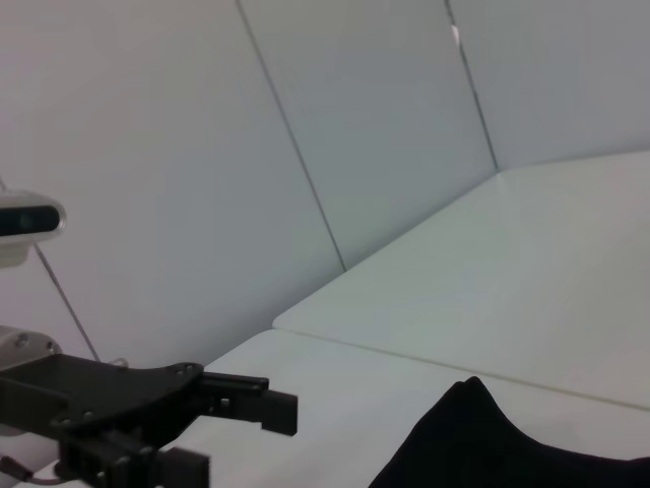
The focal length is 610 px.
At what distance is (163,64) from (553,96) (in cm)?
60.8

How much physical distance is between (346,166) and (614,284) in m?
0.464

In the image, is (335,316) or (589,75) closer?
(335,316)

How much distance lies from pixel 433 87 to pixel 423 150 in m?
0.106

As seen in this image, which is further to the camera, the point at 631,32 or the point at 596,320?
the point at 631,32

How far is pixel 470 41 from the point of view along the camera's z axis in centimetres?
104.3

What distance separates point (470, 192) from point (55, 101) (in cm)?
68.5

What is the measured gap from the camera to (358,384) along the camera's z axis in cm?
60.3

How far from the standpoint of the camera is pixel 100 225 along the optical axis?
2.530ft

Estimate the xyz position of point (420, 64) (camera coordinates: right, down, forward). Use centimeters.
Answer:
(14.8, -29.8, 101.6)

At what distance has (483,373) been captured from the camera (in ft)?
1.766

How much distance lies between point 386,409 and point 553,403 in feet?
0.468

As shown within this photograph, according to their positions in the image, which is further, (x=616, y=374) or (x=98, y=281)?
(x=98, y=281)

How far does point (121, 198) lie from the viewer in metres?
0.782

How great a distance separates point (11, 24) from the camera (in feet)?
2.294

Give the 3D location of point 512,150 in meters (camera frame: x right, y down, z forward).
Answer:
(0.324, -0.169, 1.105)

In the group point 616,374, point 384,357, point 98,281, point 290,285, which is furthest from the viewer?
point 290,285

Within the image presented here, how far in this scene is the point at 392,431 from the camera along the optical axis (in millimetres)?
508

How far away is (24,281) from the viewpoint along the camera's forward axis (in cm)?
73.2

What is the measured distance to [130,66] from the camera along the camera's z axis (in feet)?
2.536

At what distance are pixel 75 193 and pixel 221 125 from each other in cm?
21.0

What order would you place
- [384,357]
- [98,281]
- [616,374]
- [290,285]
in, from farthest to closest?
[290,285] > [98,281] > [384,357] > [616,374]

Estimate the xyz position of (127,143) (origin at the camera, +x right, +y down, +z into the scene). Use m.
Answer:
(-0.256, -0.128, 0.779)
